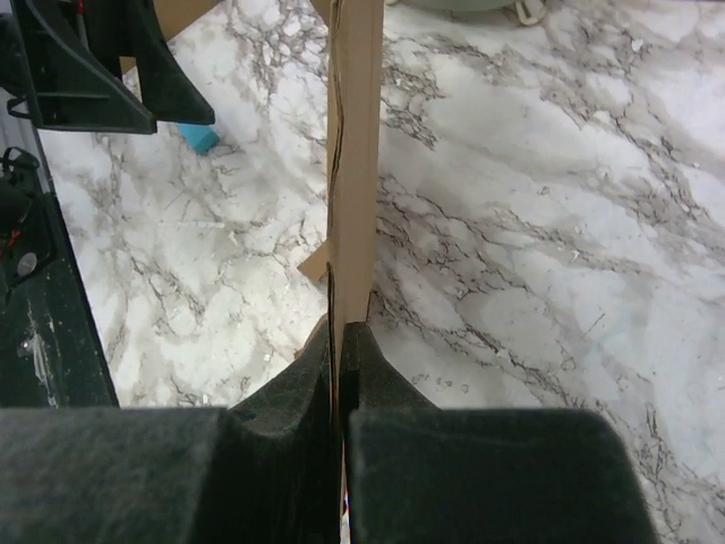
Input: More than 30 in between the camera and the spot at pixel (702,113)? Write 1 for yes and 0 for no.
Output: 0
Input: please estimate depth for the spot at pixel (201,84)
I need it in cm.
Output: 53.9 cm
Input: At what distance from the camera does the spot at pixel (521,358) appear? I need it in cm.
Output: 31.5 cm
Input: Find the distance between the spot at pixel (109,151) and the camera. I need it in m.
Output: 0.554 m
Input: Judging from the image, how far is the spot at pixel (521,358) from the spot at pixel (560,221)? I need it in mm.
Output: 110 mm
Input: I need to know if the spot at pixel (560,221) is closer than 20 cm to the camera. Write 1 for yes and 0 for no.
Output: 0
